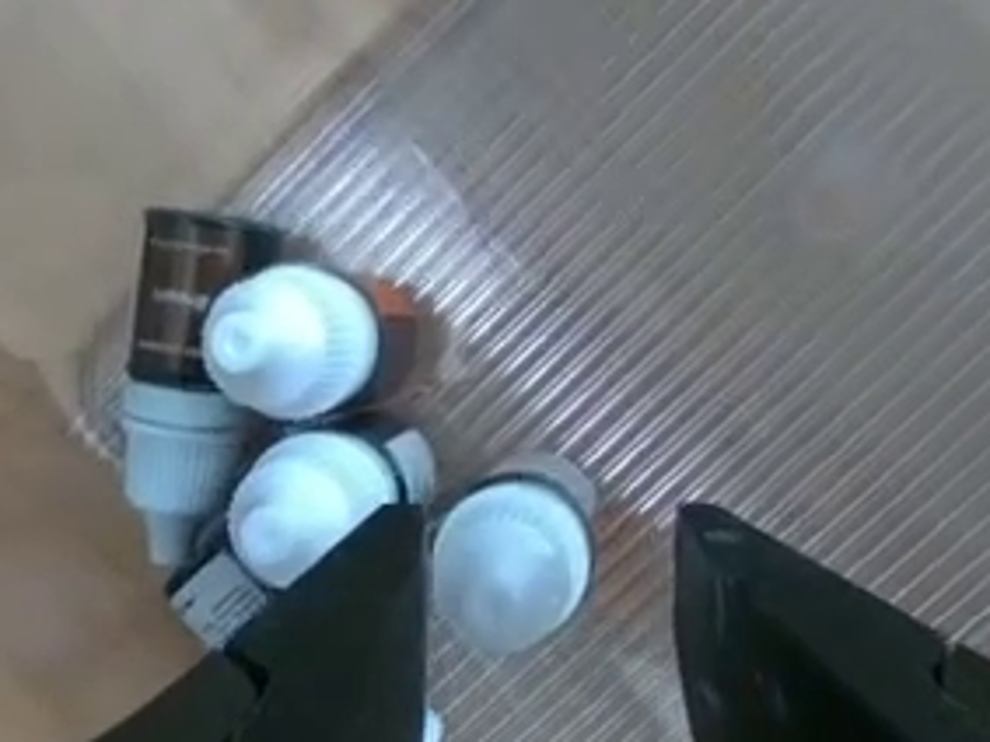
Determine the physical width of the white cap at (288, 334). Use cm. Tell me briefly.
The white cap at (288, 334): about 2.0 cm.
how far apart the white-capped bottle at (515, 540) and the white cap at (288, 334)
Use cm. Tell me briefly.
About 3.7 cm.
